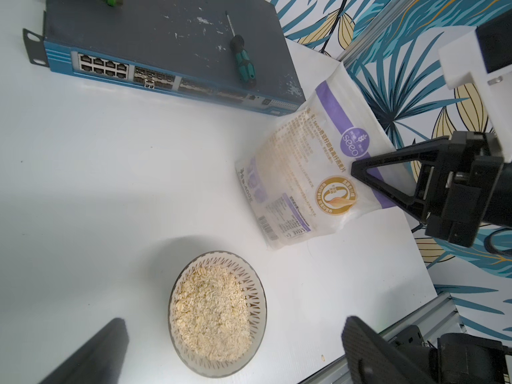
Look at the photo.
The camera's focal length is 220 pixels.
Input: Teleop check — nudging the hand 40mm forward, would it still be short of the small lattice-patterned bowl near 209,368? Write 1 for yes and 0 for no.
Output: 1
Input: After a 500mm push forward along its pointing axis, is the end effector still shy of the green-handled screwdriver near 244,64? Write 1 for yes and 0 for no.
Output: 0
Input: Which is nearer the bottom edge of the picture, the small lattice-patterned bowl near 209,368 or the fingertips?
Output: the small lattice-patterned bowl near 209,368
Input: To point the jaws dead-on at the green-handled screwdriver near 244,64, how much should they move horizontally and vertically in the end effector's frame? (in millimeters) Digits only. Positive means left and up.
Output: -19, +107
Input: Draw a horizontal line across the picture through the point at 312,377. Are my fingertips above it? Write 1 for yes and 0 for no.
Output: 1
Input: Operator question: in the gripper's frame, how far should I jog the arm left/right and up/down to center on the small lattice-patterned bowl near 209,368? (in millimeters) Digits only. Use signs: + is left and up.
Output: +24, -152
